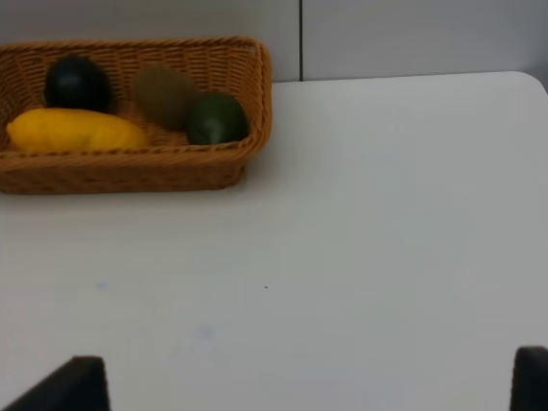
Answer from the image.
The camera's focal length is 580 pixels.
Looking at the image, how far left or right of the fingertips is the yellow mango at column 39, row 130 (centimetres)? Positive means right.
-21.4
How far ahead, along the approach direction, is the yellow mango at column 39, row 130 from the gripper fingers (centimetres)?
38.5
